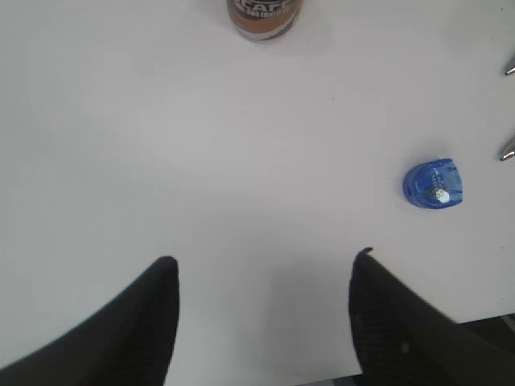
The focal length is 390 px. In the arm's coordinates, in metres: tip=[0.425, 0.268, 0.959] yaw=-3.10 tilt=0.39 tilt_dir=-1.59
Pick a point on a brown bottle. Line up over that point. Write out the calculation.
Brown bottle: at (260, 19)
Spot straight below the gripper: (256, 224)
Error right in the image: about 0.001 m
Error up in the image: about 0.145 m
Image right, in the arm's axes = (cos(yaw), sin(yaw)) = (cos(-3.10), sin(-3.10)) = (-0.999, -0.042)
Image up, in the arm's axes = (-sin(yaw), cos(yaw)) = (0.042, -0.999)
Move = error right * image right + error up * image up = 0.001 * (-0.999, -0.042) + 0.145 * (0.042, -0.999) = (0.005, -0.145) m
Target = tip + move = (0.425, 0.268) + (0.005, -0.145) = (0.430, 0.123) m
Length of the move = sqrt(0.005^2 + (-0.145)^2) = 0.145 m
Lined up before the move (within 0.02 m)? 0.145 >= 0.02, so no
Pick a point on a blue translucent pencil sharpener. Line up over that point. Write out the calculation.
Blue translucent pencil sharpener: at (433, 186)
Spot straight below the gripper: (256, 224)
Error right in the image: about 0.131 m
Error up in the image: about 0.031 m
Image right, in the arm's axes = (cos(yaw), sin(yaw)) = (cos(-3.10), sin(-3.10)) = (-0.999, -0.042)
Image up, in the arm's axes = (-sin(yaw), cos(yaw)) = (0.042, -0.999)
Move = error right * image right + error up * image up = 0.131 * (-0.999, -0.042) + 0.031 * (0.042, -0.999) = (-0.130, -0.036) m
Target = tip + move = (0.425, 0.268) + (-0.130, -0.036) = (0.295, 0.232) m
Length of the move = sqrt((-0.130)^2 + (-0.036)^2) = 0.135 m
Lined up before the move (within 0.02 m)? 0.135 >= 0.02, so no
